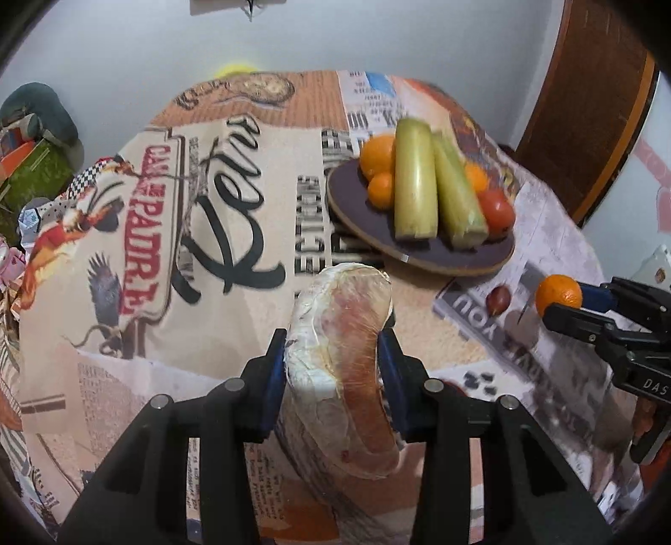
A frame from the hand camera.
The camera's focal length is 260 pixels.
What's the z-distance of the point at column 504, row 77 from the camera?

44.4 inches.

If you measured from the camera, would the point at column 278, row 325 or the point at column 287, row 103 be closer?

The point at column 278, row 325.

Can you tell how much farther the camera is from the point at column 370, row 67 than from the point at column 334, row 351?

35.4 inches.

